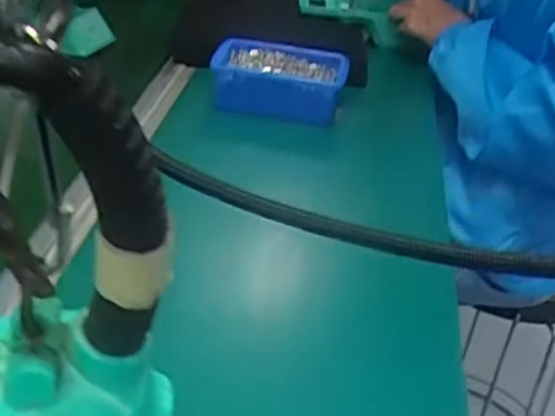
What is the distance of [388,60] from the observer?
1.024 m

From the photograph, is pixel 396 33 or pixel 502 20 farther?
pixel 396 33

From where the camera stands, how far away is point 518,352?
1203 mm

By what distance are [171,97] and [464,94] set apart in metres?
0.364

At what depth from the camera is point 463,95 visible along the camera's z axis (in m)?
0.957

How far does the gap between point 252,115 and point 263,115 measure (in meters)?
0.012

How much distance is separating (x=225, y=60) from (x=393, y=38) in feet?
1.031

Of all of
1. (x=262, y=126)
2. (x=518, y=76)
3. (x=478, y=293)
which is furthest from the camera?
(x=478, y=293)

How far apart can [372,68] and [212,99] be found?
231 mm

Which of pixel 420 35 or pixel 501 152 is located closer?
pixel 501 152

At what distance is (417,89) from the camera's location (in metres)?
0.985

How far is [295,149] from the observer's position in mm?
808

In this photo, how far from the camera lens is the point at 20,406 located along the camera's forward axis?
0.129 m

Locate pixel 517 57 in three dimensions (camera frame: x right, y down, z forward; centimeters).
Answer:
(29.1, -18.3, 92.9)

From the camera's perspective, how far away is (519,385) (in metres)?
1.262

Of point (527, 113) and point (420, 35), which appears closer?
point (527, 113)

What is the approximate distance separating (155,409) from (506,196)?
83.4 cm

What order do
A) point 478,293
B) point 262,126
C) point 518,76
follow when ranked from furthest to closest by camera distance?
point 478,293 → point 518,76 → point 262,126

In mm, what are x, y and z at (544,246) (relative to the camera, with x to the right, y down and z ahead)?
(341, 49, 980)

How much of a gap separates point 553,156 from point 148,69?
0.540m

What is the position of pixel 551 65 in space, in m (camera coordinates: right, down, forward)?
(0.315, -0.163, 0.879)

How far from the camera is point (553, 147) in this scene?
0.866 m

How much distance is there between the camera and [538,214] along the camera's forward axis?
3.046 ft
